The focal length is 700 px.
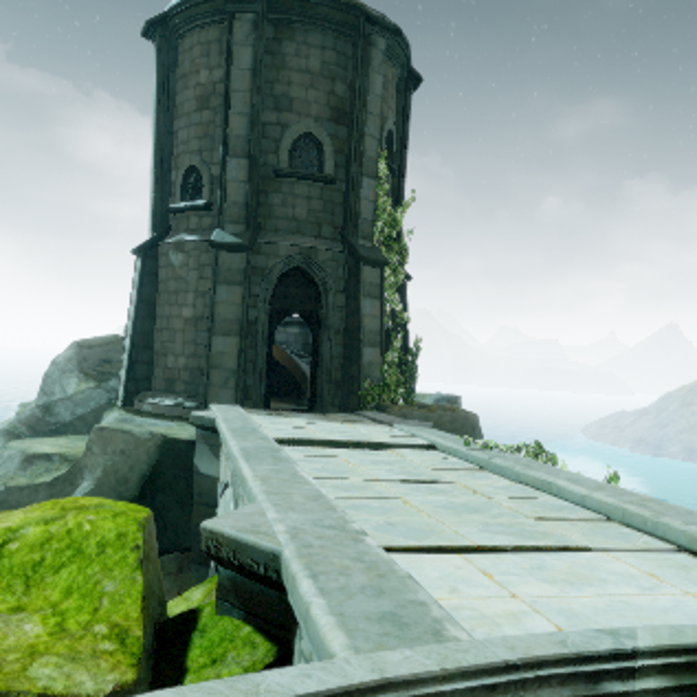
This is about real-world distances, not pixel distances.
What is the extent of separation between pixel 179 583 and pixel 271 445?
639 centimetres

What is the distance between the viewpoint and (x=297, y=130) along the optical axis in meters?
17.8

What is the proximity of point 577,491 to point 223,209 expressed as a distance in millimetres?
12472

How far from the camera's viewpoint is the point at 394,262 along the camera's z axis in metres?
19.5

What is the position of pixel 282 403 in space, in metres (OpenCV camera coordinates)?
(-1.96, 1.73, 20.80)

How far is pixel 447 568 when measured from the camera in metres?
4.88

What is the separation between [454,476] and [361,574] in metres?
5.38

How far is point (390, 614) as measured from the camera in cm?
325

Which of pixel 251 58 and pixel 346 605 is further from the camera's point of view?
pixel 251 58

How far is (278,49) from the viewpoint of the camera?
58.6 ft

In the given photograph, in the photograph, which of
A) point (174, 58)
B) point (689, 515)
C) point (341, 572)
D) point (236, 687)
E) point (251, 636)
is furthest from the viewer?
point (174, 58)

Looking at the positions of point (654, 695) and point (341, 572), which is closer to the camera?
point (654, 695)

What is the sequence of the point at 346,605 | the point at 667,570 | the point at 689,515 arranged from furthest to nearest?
the point at 689,515
the point at 667,570
the point at 346,605

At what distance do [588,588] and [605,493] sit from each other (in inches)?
110

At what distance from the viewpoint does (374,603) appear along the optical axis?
3.39 meters

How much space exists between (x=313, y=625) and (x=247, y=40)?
1658 centimetres

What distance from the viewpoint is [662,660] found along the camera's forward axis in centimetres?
291

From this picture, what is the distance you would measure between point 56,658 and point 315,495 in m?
2.64

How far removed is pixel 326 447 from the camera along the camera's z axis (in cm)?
1122

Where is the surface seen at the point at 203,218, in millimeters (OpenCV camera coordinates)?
(-3603, -3086, 18115)

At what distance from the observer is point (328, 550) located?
432 centimetres

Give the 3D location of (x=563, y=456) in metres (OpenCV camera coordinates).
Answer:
(21.10, 10.84, 67.87)
